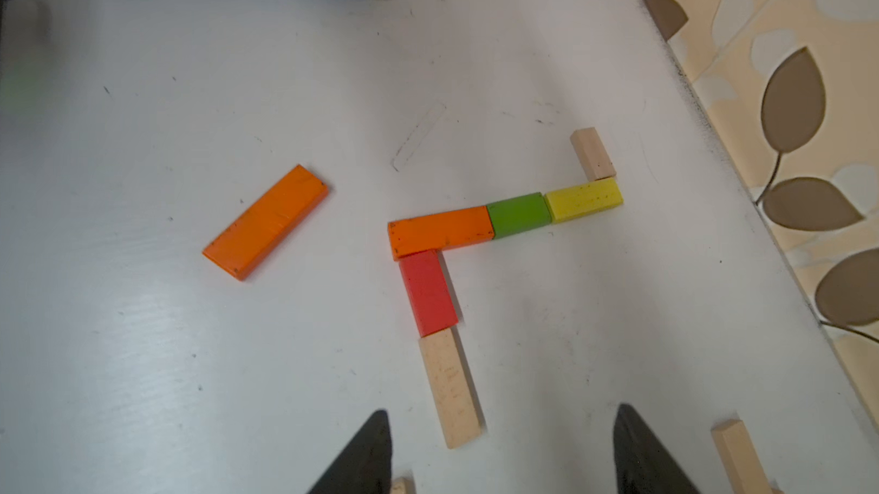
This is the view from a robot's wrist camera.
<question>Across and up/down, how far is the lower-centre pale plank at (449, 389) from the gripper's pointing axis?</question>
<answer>left: 34 mm and down: 137 mm</answer>
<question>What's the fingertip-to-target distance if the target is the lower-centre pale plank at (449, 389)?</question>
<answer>193 mm</answer>
